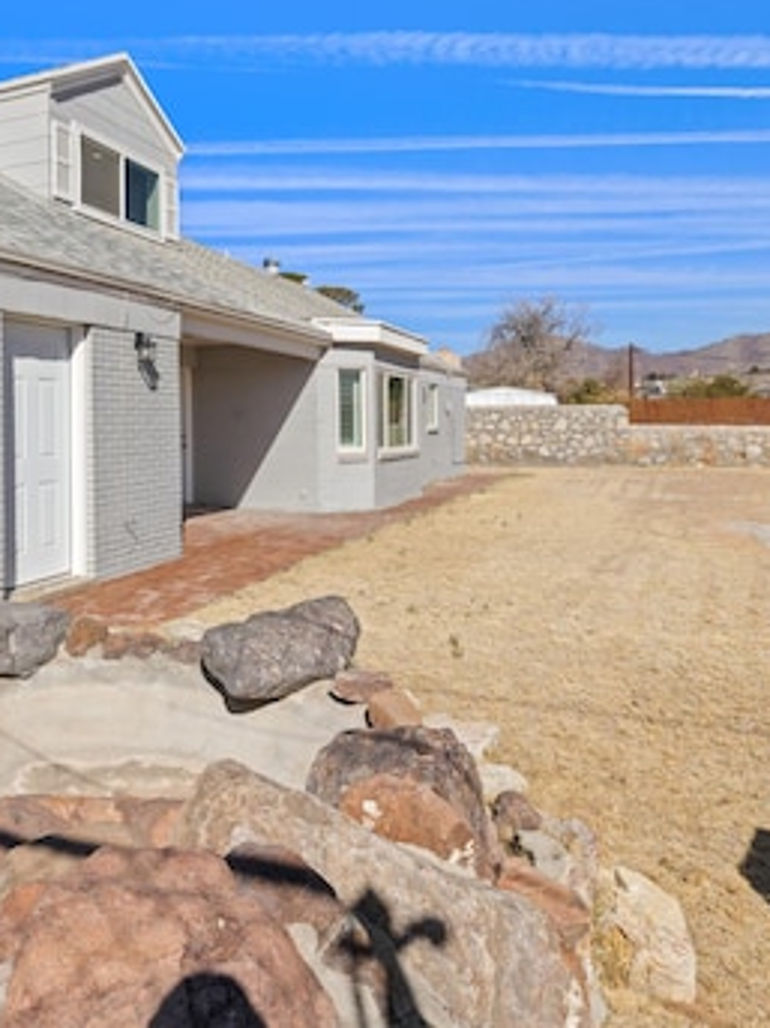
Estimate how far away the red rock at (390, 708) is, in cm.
483.2
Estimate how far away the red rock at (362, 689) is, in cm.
505.9
